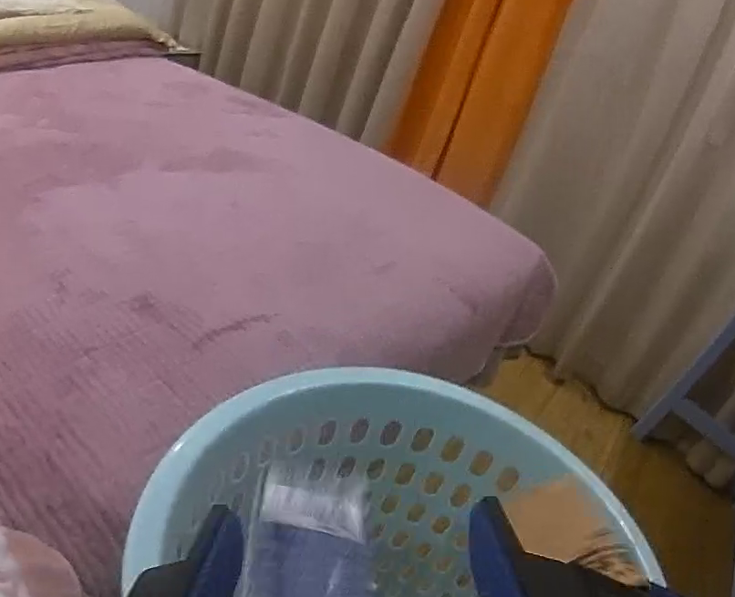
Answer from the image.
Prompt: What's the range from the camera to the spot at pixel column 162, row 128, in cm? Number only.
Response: 104.1

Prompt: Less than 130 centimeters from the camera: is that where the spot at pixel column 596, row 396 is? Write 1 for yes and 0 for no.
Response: 0

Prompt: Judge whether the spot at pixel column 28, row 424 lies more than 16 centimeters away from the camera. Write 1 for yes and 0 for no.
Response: 1

